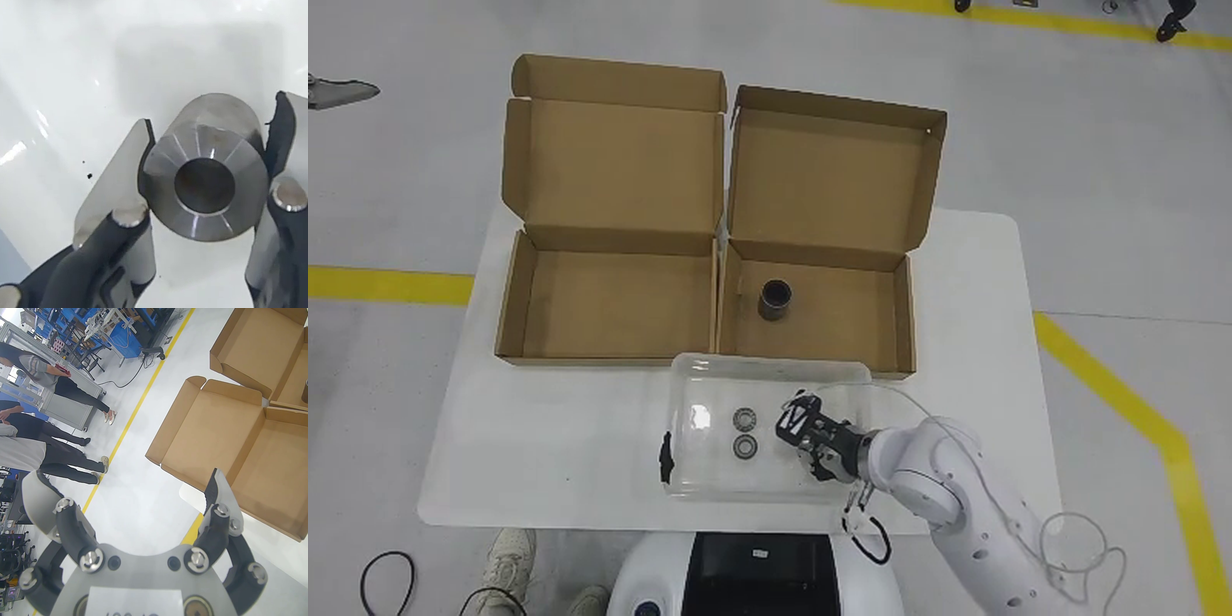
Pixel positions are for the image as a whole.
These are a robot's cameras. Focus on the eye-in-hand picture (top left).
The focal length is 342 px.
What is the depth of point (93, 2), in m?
0.139
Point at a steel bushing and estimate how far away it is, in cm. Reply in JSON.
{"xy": [208, 183], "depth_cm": 10.0}
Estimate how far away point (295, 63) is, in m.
0.132
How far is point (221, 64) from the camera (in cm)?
13.7
